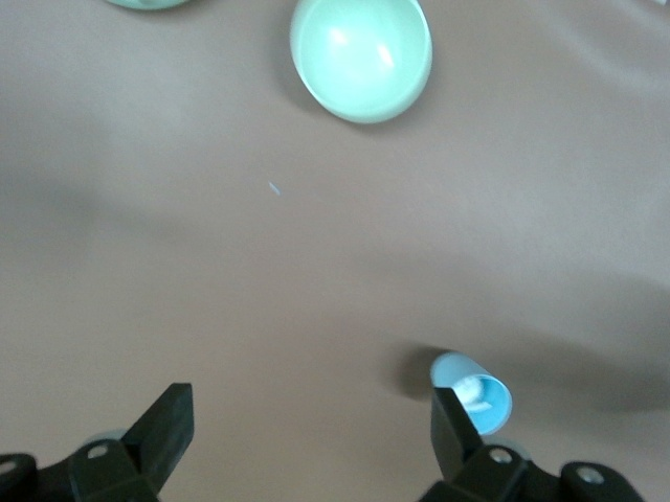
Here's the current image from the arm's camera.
- What distance is pixel (318, 134) from the camera at?
(1) 0.887 m (2) 1.704 m (3) 0.462 m
- 3
- How far from the camera would you say pixel (28, 379) is?
(1) 0.242 m (2) 0.497 m
- 2
- What depth does the camera see pixel (471, 187) at?
(1) 1.110 m (2) 0.735 m (3) 0.487 m (4) 0.323 m
- 3
- Pixel (28, 379) and pixel (326, 96): distance?
(1) 0.930 m (2) 0.494 m
- 2
- dist pixel (424, 392) to pixel (471, 187)?
(1) 0.094 m (2) 0.055 m (3) 0.274 m (4) 0.160 m
- 3
- Tell me how far into the scene pixel (52, 235) sits, measured from the camera.
(1) 0.463 m (2) 0.215 m (3) 0.100 m (4) 0.046 m
- 1
